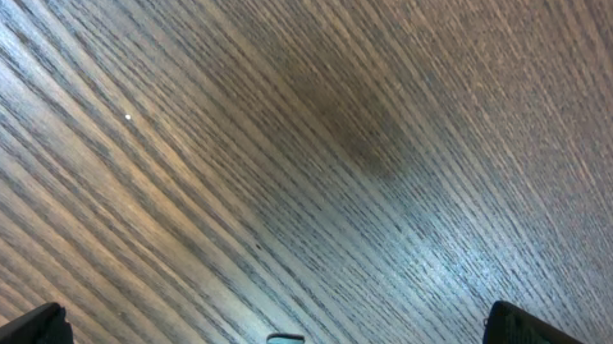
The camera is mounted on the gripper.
Q: Which is the closer of the two, the spot at (563,264) or the spot at (182,197)?
A: The spot at (182,197)
Q: What is the depth value of the spot at (172,177)?
A: 0.112 meters
Q: Give me the depth of the spot at (422,141).
A: 0.116 meters
Q: What distance separates the spot at (184,225) from the camera?
A: 0.118 meters
Q: From the viewpoint of this shot, is the spot at (186,148) under 0.3 meters away? (yes/no)
A: Yes
Q: How far from the camera would you say the spot at (438,123) is?
A: 0.114 meters
